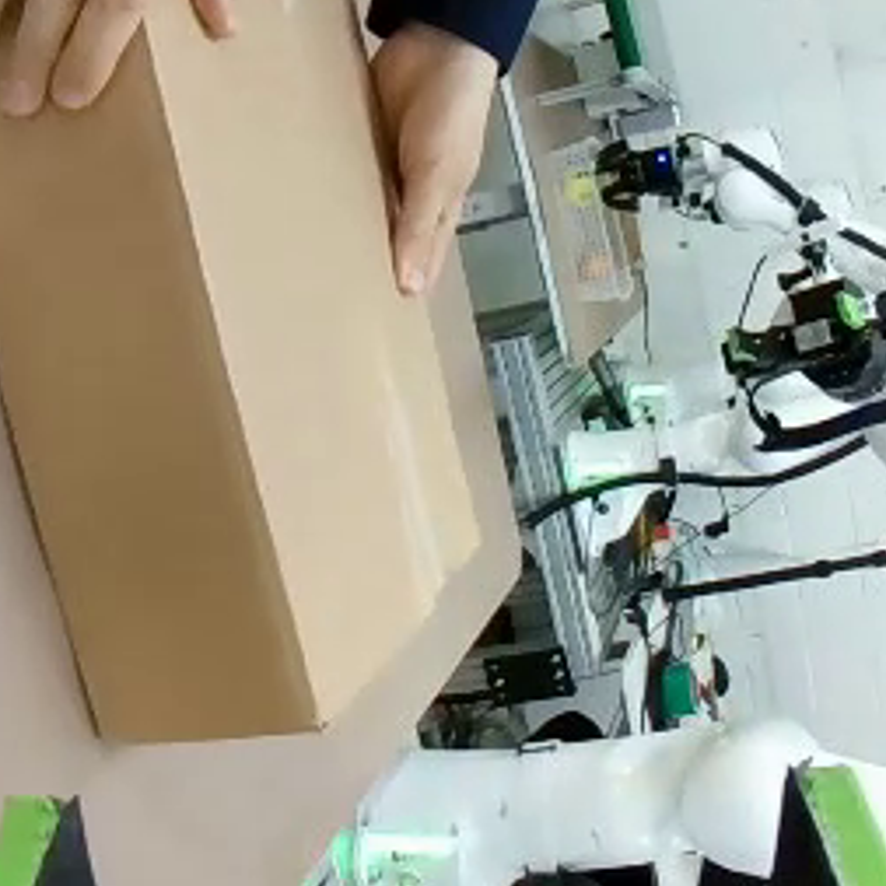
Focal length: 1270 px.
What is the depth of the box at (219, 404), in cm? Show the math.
Actual size ≈ 27.2 cm
Endpoints: (148, 12), (279, 729)
Size in pixels = √((279 - 148)² + (729 - 12)²) = 729 px
Distance from the camera = focal length × actual size / size in pixels = 1270 × 27.2 / 729 = 47.4 cm
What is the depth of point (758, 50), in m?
3.119
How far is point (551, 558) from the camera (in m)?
2.112
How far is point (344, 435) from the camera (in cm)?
53.6
